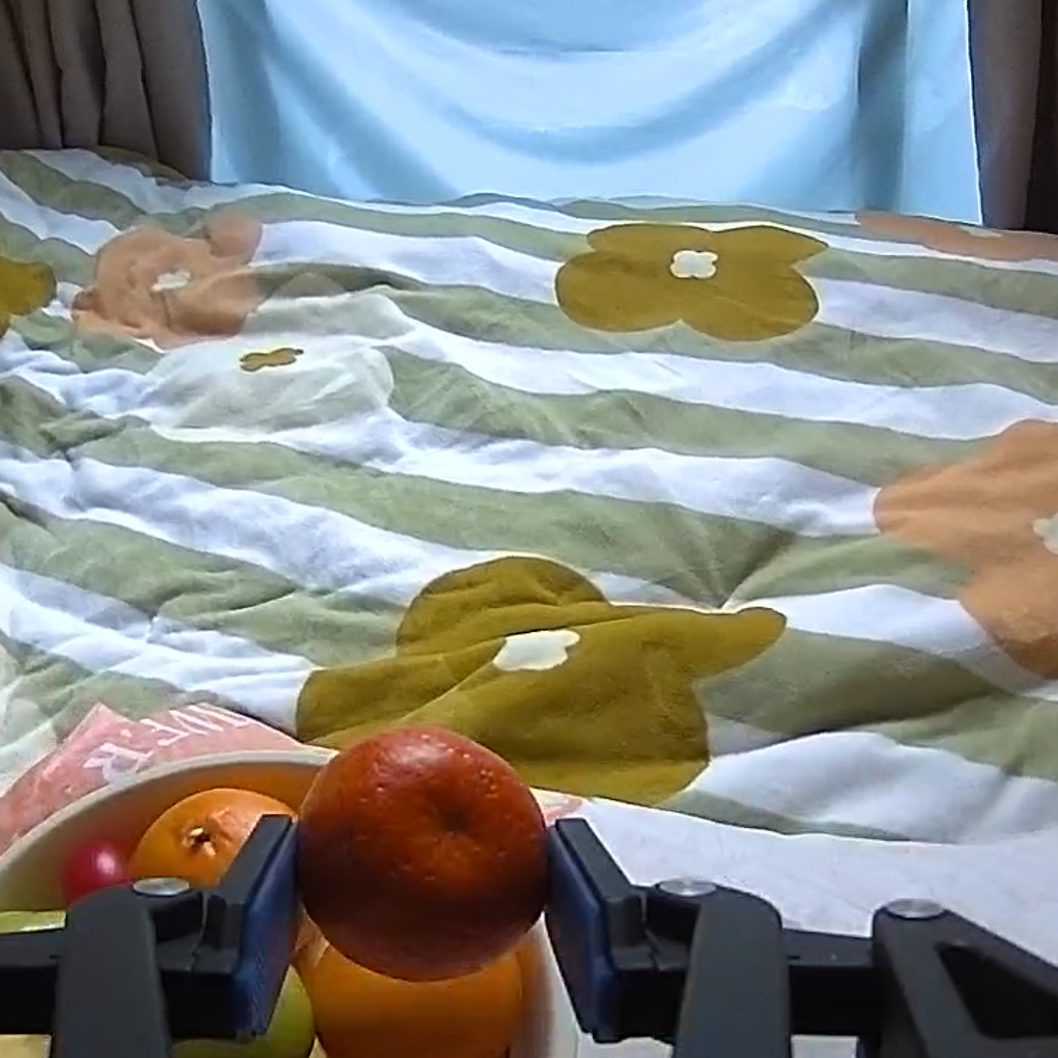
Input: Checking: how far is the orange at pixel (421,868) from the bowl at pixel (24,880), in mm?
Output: 244 mm
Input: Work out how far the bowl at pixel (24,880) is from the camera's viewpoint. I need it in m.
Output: 0.321 m
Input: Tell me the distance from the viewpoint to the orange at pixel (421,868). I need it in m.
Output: 0.124 m
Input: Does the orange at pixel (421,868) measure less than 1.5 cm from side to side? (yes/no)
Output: no
